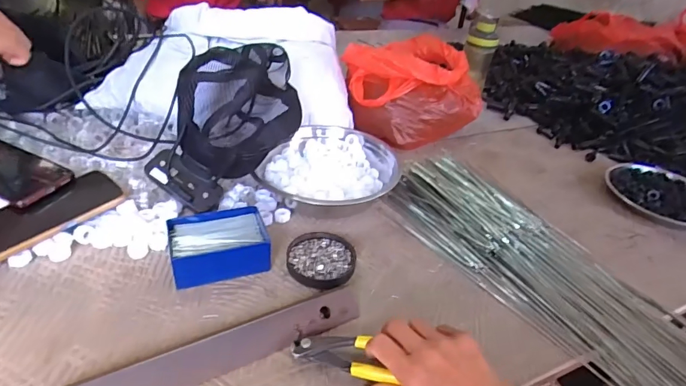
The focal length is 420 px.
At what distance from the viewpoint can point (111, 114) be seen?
0.737 meters

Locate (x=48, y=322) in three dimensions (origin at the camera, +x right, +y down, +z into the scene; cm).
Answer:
(-29.8, 13.1, 42.9)

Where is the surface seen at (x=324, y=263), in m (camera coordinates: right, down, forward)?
(-0.023, 0.088, 0.527)

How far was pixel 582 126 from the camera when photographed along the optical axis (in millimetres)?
932

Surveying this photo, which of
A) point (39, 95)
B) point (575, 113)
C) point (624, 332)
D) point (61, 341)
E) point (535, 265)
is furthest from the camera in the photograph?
point (575, 113)

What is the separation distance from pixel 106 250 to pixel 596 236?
2.241ft

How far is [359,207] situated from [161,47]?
462 millimetres

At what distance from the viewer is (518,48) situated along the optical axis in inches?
50.90

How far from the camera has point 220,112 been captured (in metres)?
0.529

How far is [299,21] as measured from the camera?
821 millimetres

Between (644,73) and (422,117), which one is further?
(644,73)

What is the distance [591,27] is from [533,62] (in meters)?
0.248

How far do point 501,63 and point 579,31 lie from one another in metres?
0.287

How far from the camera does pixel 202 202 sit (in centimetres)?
57.0

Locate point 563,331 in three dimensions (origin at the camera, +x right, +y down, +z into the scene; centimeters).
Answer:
(24.9, 15.6, 47.7)

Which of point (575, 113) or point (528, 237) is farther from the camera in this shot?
point (575, 113)

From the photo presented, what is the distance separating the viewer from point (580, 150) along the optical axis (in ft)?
2.925

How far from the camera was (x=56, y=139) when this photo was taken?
0.654 m

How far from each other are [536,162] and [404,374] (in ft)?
2.020

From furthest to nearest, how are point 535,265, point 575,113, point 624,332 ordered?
point 575,113 > point 535,265 > point 624,332

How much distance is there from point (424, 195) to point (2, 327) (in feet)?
1.756

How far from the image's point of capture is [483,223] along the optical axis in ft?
1.945

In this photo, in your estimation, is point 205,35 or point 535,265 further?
point 205,35
